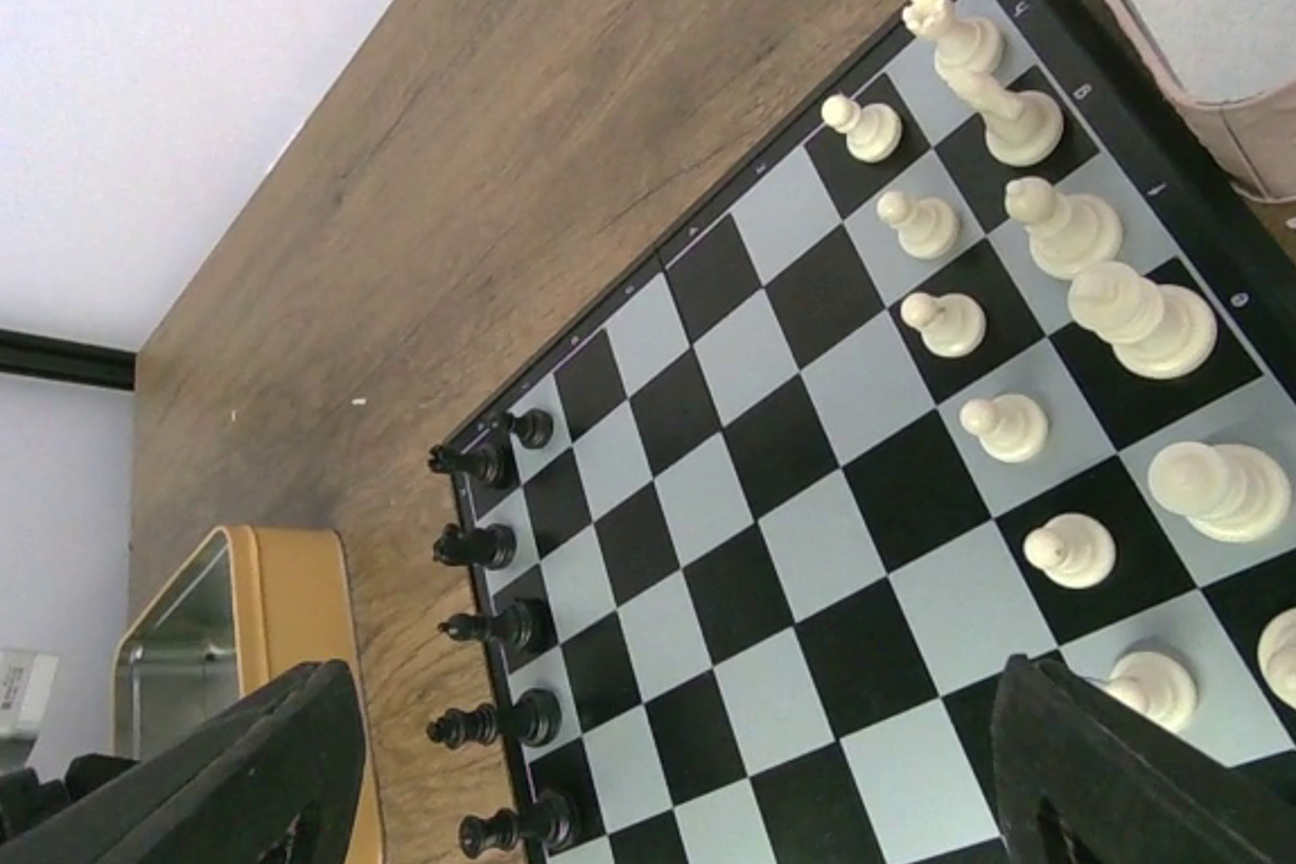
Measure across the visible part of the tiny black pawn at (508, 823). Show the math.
True size ≈ 3.8 cm
Opposite edges: (460, 829), (576, 817)
Size in the image = √((576 - 460)² + (829 - 817)²) = 117 px
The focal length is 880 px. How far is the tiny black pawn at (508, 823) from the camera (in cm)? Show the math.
Distance = focal length · true size / size in the image = 880 · 3.8 / 117 = 28.6 cm
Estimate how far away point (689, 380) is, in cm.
28.5
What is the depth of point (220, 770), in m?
0.068
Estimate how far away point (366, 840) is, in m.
0.389
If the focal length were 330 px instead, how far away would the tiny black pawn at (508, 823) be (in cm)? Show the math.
Distance = focal length · true size / size in the image = 330 · 3.8 / 117 = 10.7 cm
